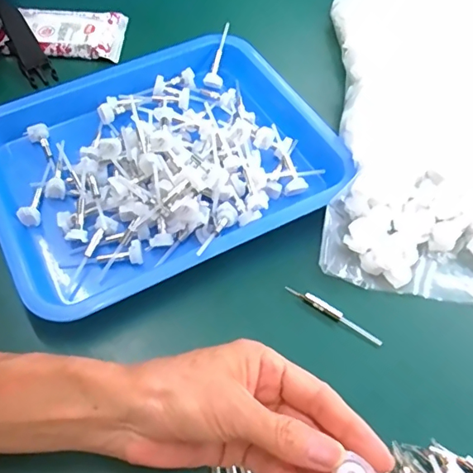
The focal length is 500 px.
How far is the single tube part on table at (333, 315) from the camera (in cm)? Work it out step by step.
Opposite edges: (287, 286), (382, 344)
Physical span ≈ 8.0 cm
Span in pixels = √((382 − 287)² + (344 − 286)²) = 111 px
Depth = focal length × physical span ÷ span in pixels = 500 × 8.0 ÷ 111 = 36.0 cm
